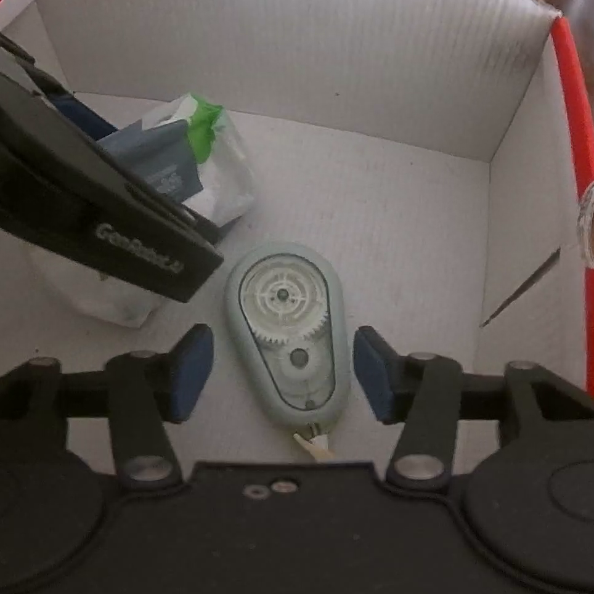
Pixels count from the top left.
Query: What is the maximum extent of the pale green correction tape dispenser at (288,333)? Round it.
Result: 3 inches
Query: Set the gripper width for the pale green correction tape dispenser at (288,333): how wide is it? Round it.
Result: 2 inches
Query: Tell me the distance between the camera and the pale green correction tape dispenser at (288,333). Round it.
Result: 7 inches
